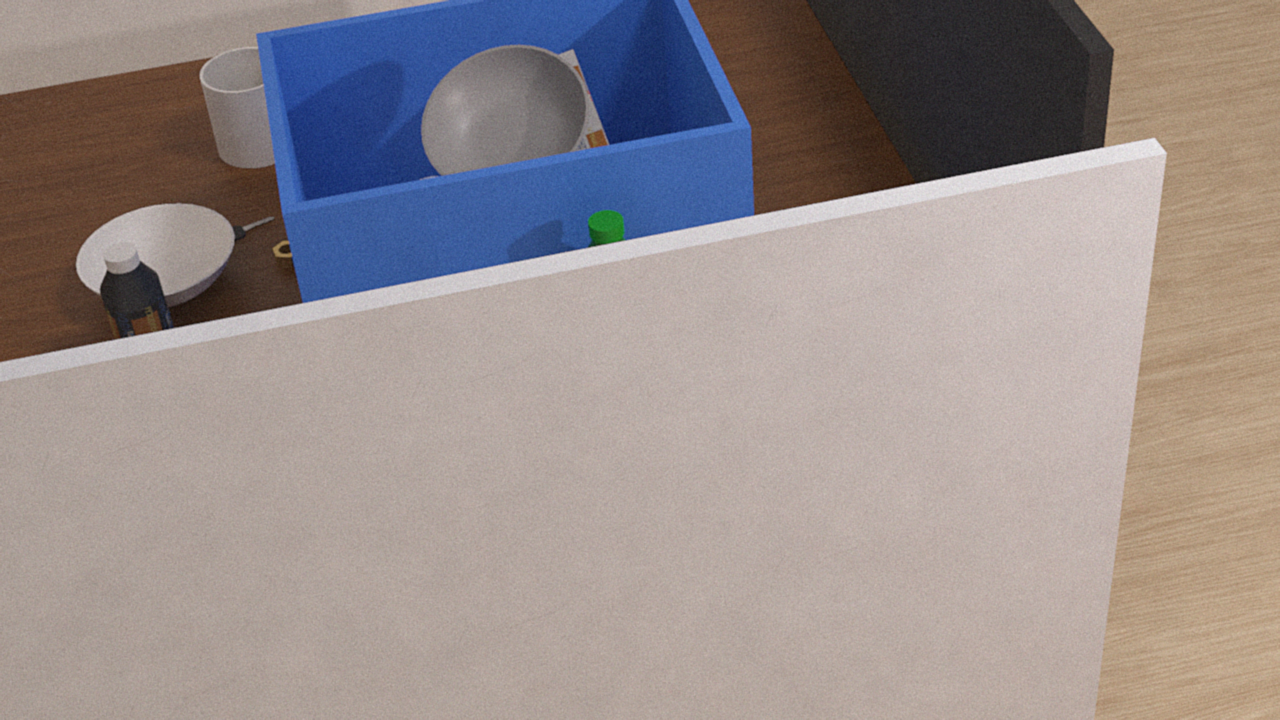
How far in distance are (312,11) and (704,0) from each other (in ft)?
1.526

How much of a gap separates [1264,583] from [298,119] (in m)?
1.323

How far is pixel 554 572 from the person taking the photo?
1.510 m

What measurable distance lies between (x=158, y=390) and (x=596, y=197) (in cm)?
49.0

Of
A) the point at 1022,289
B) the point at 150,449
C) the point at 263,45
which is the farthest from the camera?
the point at 263,45

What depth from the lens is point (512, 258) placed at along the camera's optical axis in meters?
1.701

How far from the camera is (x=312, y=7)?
231.9 centimetres

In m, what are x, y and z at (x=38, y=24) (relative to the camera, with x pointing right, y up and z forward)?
(-0.691, 0.385, 2.254)

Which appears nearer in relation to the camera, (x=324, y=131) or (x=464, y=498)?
(x=464, y=498)

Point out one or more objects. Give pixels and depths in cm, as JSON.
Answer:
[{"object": "bowl", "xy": [504, 110], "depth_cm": 178.5}, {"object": "bottle", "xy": [132, 294], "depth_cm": 176.7}]

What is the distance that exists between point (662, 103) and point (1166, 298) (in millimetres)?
1159

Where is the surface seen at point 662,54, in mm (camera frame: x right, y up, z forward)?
(22, 303, 1945)

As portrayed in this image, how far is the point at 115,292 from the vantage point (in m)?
1.766

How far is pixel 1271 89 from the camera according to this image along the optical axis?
3.245 metres

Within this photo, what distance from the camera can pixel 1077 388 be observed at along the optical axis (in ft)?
4.969

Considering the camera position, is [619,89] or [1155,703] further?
[1155,703]

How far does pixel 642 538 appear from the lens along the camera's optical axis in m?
1.509

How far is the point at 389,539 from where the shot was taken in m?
1.449
